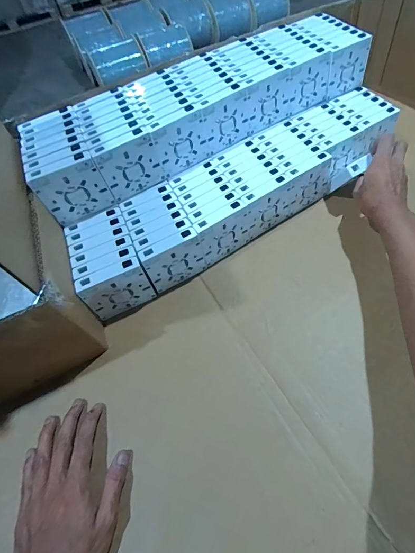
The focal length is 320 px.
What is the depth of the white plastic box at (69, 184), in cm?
45.8
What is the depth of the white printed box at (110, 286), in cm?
45.6
